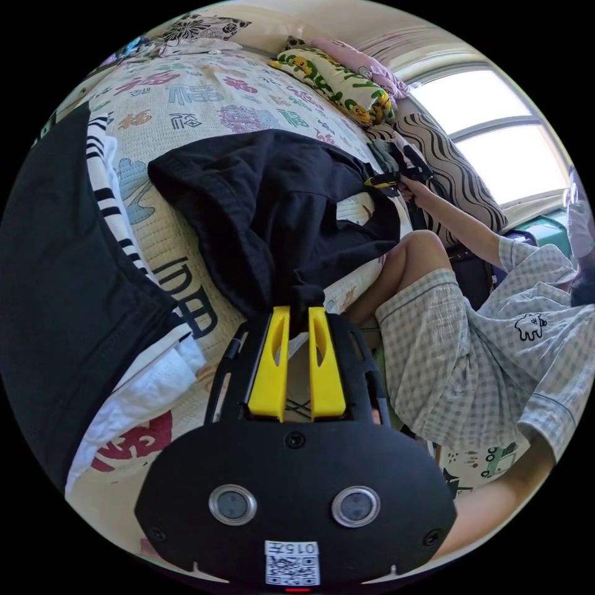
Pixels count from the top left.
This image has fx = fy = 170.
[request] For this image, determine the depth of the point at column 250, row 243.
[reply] The depth is 6.0 in.
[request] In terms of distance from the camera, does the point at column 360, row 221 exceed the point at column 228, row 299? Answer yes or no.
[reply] Yes.
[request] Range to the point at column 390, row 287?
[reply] The camera is 16.5 in from the point at column 390, row 287.
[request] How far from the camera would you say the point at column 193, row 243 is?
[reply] Around 5.8 in.
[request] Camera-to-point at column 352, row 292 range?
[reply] Around 12.2 in.
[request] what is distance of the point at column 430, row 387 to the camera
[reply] 9.9 in.
